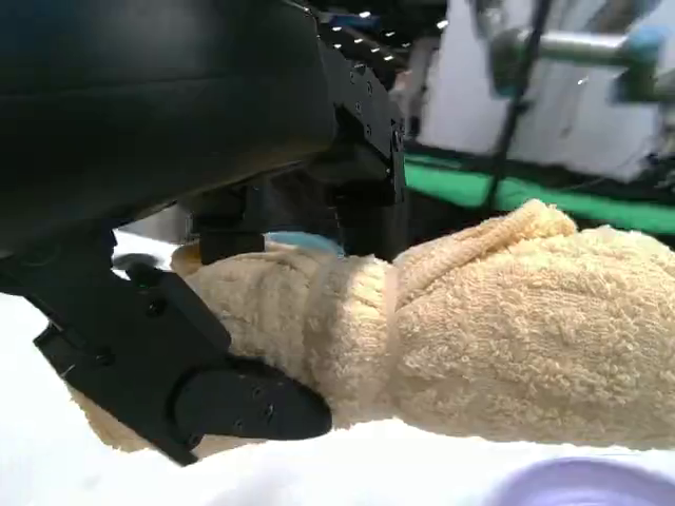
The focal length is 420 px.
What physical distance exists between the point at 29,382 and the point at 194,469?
0.158 m

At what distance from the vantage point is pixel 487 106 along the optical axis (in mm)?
1515

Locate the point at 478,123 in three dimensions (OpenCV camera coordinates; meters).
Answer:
(0.504, -0.491, 1.547)

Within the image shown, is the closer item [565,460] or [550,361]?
[550,361]

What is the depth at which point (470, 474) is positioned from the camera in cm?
26.1

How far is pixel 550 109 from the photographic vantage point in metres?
1.541

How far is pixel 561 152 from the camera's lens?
5.227 ft

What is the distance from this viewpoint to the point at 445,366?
0.102m

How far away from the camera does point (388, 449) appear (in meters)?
0.276

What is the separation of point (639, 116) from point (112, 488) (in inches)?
69.72

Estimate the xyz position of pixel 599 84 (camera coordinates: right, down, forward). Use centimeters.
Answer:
(92.3, -61.4, 147.8)

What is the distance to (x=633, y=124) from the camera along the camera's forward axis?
1438mm

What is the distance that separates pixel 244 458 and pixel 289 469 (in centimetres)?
2.9

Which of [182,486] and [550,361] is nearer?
[550,361]

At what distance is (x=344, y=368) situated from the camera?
0.105m

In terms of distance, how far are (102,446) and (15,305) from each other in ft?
0.801

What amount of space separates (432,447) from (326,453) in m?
0.073

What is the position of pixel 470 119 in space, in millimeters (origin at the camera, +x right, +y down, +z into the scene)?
(477, -507, 1547)

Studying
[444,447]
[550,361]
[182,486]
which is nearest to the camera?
[550,361]

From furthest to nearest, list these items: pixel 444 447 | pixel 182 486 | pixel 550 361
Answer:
pixel 444 447
pixel 182 486
pixel 550 361

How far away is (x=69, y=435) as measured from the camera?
0.258m

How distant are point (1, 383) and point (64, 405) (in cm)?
5.9

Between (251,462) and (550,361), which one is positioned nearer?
(550,361)
